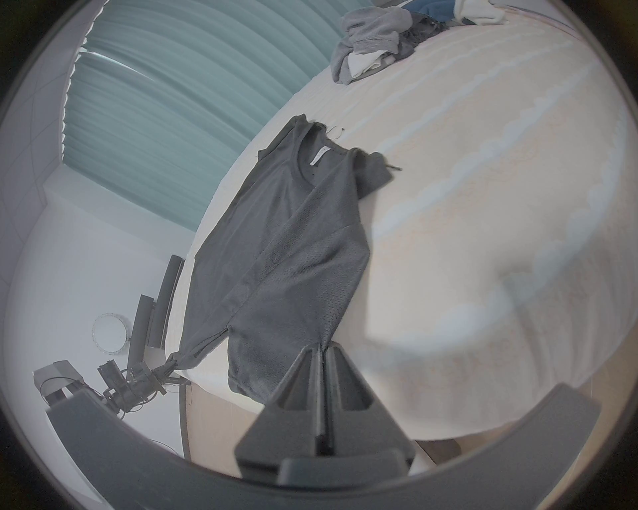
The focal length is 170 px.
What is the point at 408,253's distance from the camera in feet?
0.313

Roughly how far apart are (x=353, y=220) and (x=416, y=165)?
67 millimetres

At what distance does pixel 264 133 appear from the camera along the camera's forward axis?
775mm

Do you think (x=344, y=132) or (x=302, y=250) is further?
(x=344, y=132)

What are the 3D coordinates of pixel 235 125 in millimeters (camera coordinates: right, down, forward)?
(-740, -1151, 1206)

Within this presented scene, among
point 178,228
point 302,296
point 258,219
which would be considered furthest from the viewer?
point 178,228

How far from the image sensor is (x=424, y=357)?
0.230 feet

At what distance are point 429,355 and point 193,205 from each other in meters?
2.535

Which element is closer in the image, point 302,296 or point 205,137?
point 302,296

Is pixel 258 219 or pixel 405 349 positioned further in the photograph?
pixel 258 219

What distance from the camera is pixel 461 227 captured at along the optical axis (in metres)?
0.078

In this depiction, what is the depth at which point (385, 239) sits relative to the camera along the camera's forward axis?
0.109 metres

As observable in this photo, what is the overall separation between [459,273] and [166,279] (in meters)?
2.611

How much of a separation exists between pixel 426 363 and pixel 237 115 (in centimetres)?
181.3

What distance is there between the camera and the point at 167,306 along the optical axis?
1630mm

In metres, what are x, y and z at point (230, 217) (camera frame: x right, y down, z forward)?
(-0.222, -0.094, 0.399)

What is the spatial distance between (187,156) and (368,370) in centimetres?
214.5

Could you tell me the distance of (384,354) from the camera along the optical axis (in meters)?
0.084

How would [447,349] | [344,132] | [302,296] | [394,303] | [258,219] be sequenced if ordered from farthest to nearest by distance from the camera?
[258,219], [344,132], [302,296], [394,303], [447,349]

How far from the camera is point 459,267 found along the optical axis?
74mm

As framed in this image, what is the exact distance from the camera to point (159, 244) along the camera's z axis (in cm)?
178.3

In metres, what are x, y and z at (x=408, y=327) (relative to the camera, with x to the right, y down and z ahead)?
(0.048, 0.039, 0.081)
